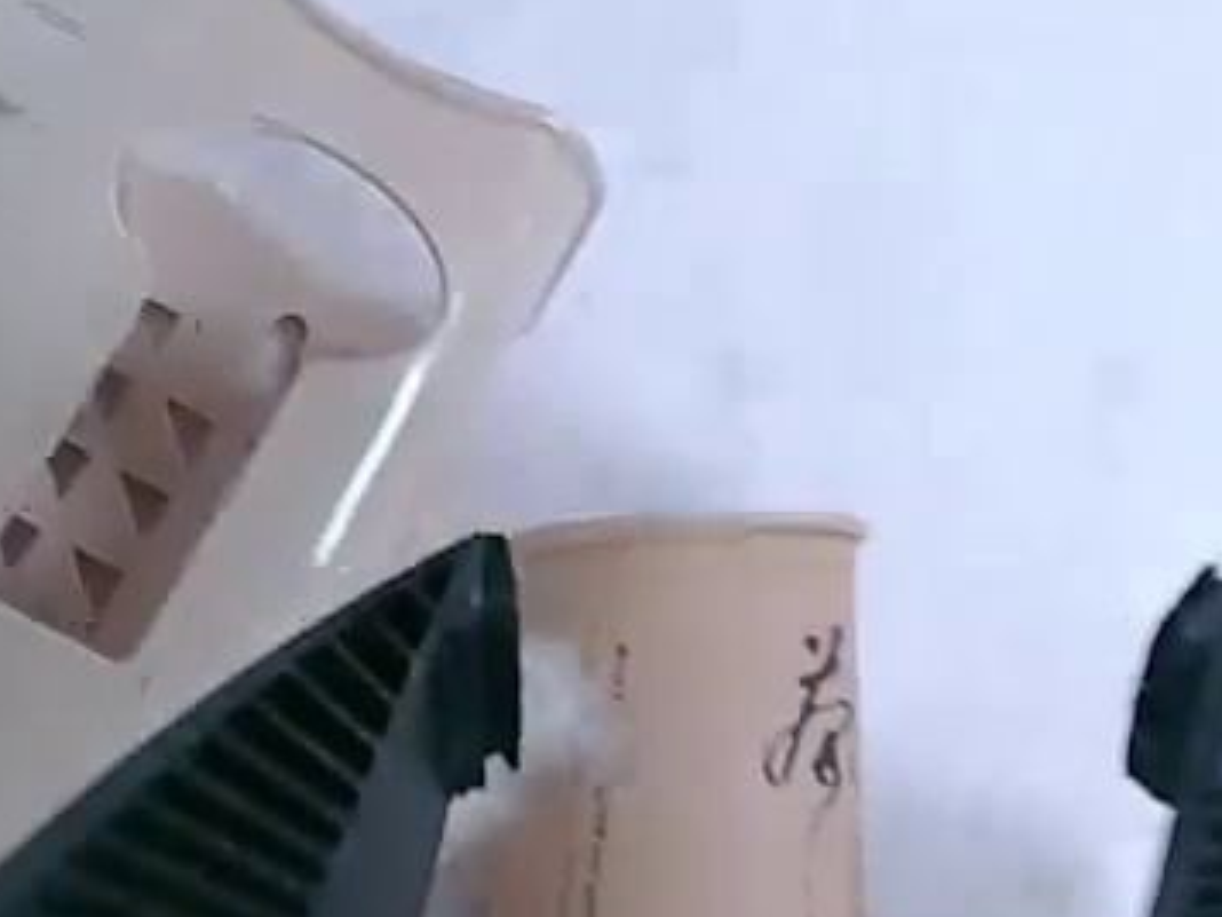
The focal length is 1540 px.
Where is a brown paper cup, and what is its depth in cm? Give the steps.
Location: (674, 894)
Opposite edges: (504, 843), (861, 836)
Apparent size = √((861 − 504)² + (843 − 836)²) = 357 px
Real size ≈ 5.2 cm
Distance = focal length × real size ÷ apparent size = 1540 × 5.2 ÷ 357 = 22.4 cm
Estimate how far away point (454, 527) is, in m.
0.283
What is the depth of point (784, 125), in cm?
33.6
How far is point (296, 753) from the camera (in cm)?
10.4
